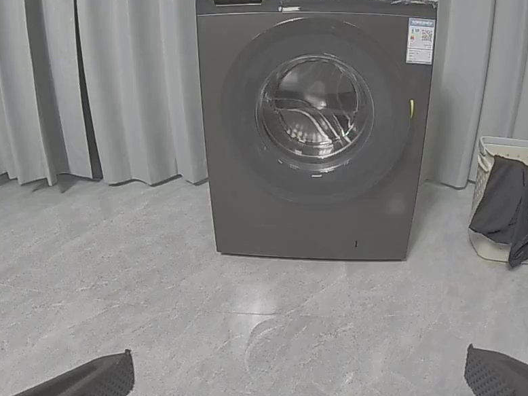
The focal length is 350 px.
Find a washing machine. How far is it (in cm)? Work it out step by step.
Pixel: (313, 51)
Edges: (203, 107), (428, 111)
Size in pixels = √((428 - 203)² + (111 - 107)²) = 225 px
True size ≈ 58.1 cm
Depth = focal length · true size / size in pixels = 350 · 58.1 / 225 = 90.4 cm
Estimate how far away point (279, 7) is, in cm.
78.1
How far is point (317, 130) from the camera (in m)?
0.91
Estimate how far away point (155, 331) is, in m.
0.80
